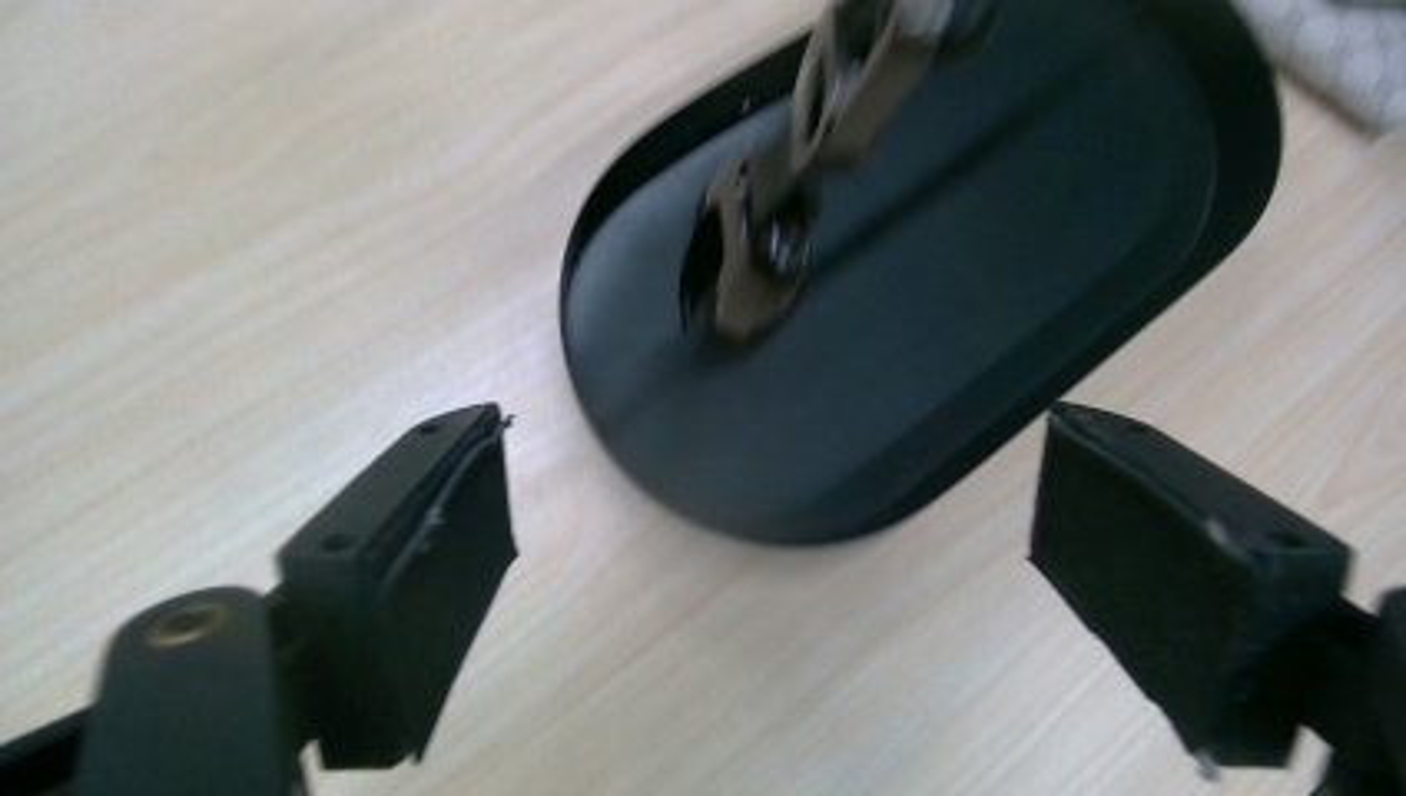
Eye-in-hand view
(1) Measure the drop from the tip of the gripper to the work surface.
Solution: The tips are 13.6 cm up.
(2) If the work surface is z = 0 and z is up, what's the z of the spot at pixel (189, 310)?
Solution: It's 0.0 cm up.
